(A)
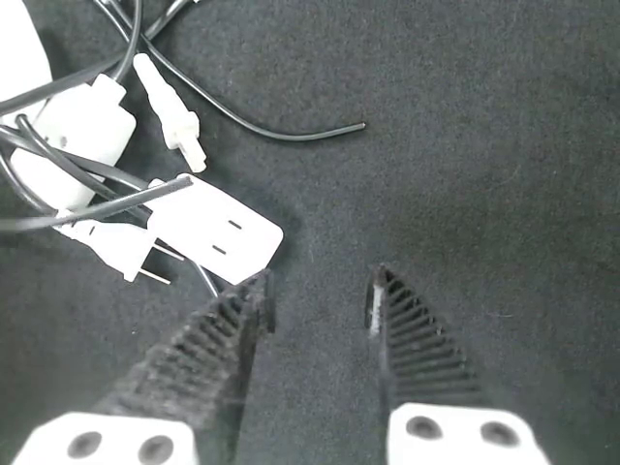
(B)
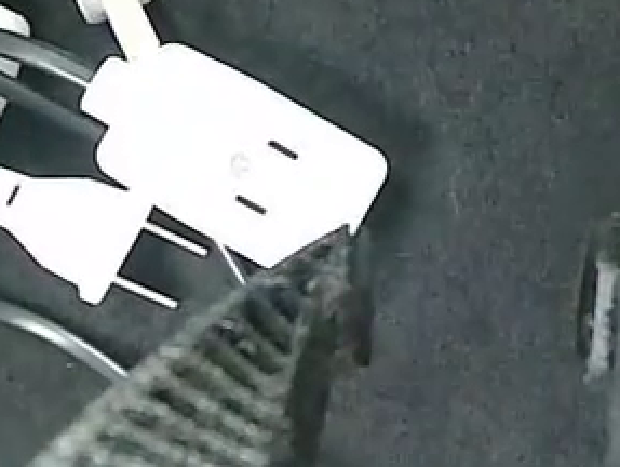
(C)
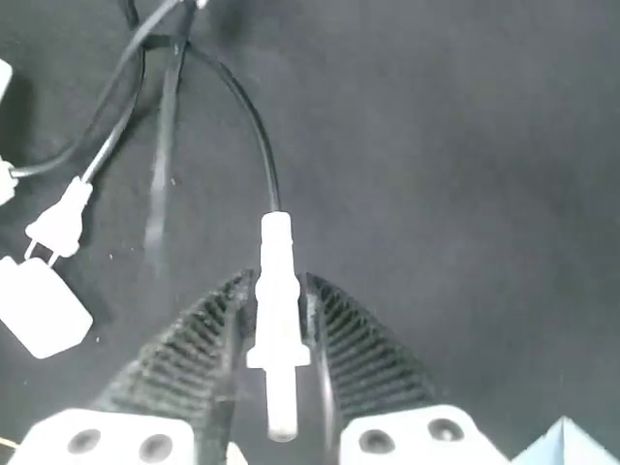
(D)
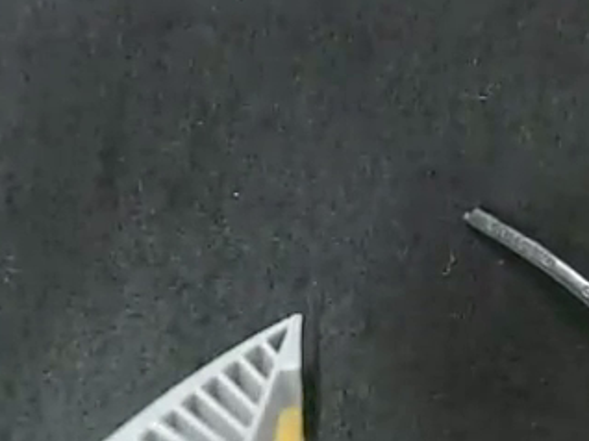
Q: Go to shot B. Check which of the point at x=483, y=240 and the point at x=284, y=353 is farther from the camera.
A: The point at x=483, y=240.
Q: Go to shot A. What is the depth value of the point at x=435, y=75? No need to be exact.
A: 19 cm.
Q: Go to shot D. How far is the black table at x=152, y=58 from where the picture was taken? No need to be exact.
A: 17 cm.
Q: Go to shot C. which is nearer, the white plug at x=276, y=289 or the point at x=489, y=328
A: The white plug at x=276, y=289.
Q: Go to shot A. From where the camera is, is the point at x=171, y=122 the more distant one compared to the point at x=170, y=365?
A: Yes.
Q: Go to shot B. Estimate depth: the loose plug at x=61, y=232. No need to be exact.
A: 20 cm.
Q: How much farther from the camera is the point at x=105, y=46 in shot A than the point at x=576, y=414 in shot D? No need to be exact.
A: 3 cm.
